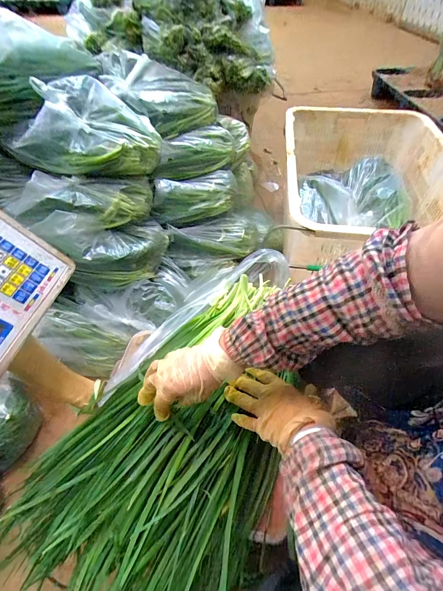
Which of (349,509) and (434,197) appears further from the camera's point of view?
(434,197)

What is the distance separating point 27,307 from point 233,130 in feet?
2.83

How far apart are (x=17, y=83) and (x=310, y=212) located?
2.560 feet

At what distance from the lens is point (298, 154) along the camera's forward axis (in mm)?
1106

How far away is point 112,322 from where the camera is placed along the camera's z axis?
71.4 centimetres

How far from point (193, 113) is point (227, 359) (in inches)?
32.92

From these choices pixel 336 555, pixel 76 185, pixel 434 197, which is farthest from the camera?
pixel 434 197

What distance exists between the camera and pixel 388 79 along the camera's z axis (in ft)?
5.43

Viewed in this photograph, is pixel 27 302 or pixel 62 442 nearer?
pixel 27 302

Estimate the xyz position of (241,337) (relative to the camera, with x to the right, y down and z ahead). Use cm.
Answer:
(2.3, 5.0, 32.3)

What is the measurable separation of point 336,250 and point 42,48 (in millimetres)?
829

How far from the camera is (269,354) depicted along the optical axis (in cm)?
30.7

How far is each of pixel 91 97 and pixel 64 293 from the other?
47.2 cm

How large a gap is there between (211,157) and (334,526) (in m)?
0.90

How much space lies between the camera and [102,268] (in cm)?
66.9

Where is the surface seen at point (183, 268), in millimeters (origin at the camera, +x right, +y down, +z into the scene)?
(-115, -78, 860)

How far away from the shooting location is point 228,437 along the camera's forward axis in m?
0.40

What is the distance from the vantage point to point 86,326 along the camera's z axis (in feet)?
2.23

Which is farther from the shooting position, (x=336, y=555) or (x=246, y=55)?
(x=246, y=55)

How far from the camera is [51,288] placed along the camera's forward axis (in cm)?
39.1

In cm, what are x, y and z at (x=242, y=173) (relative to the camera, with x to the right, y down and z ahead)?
(7.4, -42.6, 99.9)

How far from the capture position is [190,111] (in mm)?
870

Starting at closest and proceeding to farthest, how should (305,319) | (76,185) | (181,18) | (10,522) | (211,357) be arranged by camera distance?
(305,319), (211,357), (10,522), (76,185), (181,18)
